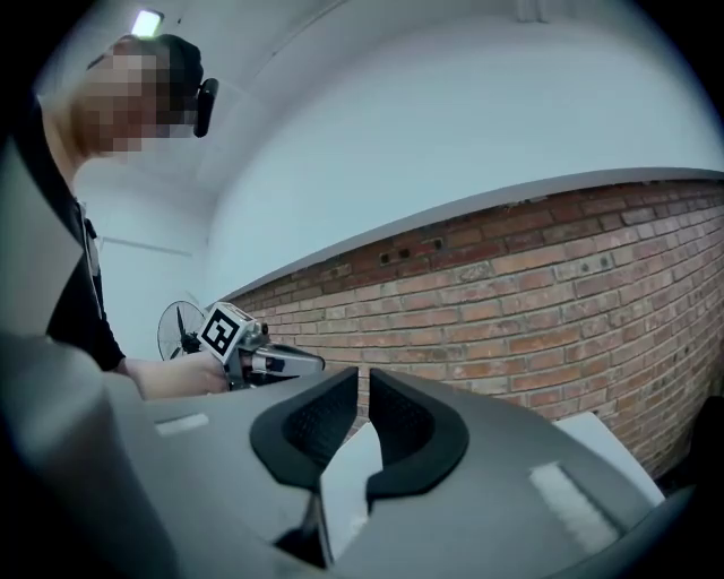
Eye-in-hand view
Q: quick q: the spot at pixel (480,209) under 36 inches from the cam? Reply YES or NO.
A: YES.
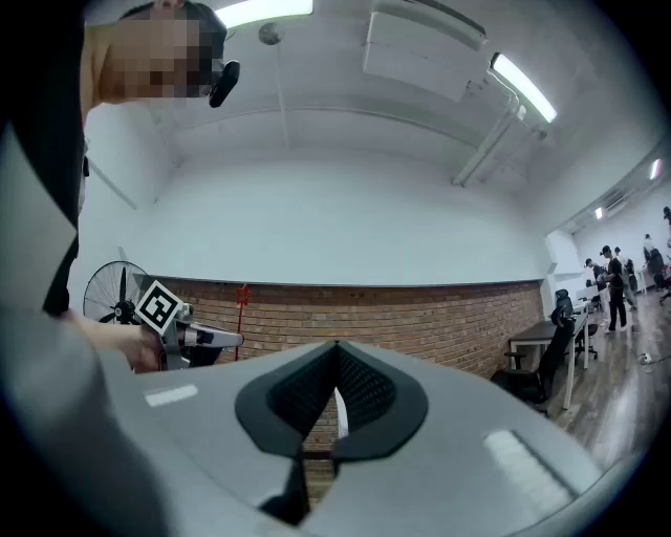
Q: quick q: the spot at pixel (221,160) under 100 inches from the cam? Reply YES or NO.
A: YES.
